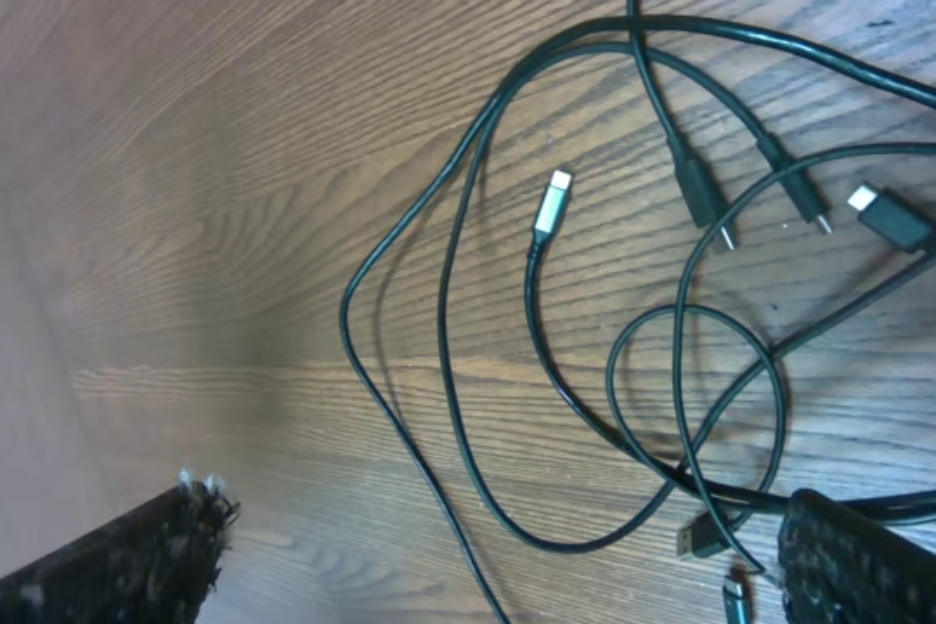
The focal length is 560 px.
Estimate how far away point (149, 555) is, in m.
0.072
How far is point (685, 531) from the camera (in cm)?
26.3
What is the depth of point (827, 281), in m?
0.203
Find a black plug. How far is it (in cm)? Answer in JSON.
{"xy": [893, 219], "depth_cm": 18.0}
